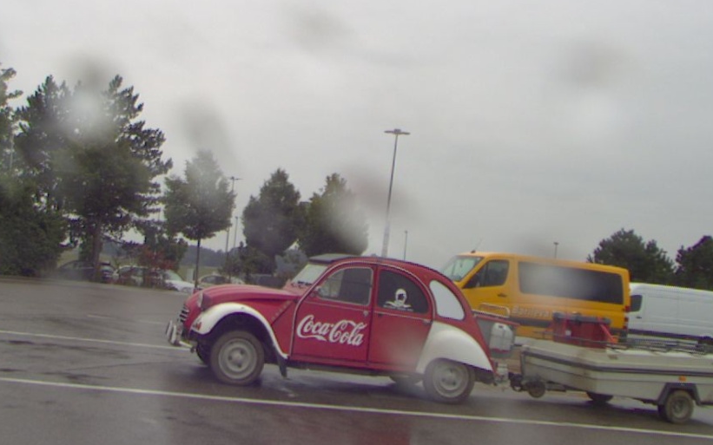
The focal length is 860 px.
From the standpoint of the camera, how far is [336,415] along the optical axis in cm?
906

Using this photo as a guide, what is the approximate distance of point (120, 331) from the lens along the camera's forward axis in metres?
12.4

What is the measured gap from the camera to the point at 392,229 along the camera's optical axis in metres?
50.0

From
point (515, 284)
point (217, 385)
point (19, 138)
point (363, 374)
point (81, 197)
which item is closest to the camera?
point (217, 385)

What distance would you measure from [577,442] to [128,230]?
4900 centimetres

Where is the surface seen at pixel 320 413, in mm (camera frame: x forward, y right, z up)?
(9024, -391, -1937)

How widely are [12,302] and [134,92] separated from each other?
39.5 meters

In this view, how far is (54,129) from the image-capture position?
158 feet

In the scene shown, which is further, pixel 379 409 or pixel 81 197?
pixel 81 197

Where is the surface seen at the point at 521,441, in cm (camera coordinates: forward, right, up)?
(796, 145, -190)

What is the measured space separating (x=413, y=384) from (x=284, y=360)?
2.28 metres

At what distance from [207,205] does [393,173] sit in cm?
1970

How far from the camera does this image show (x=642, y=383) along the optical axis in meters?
10.4

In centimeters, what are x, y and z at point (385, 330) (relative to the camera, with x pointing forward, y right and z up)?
(950, 29, -113)

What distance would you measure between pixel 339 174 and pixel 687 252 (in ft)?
57.5

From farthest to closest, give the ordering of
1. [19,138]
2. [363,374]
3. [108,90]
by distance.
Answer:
[108,90] → [19,138] → [363,374]

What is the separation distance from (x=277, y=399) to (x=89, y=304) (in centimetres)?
899

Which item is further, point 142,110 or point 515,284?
point 142,110

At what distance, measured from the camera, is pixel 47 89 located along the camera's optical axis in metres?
50.8

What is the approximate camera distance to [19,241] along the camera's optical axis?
77.6ft

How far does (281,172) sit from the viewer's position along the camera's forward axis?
38620 mm

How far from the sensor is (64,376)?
798 cm
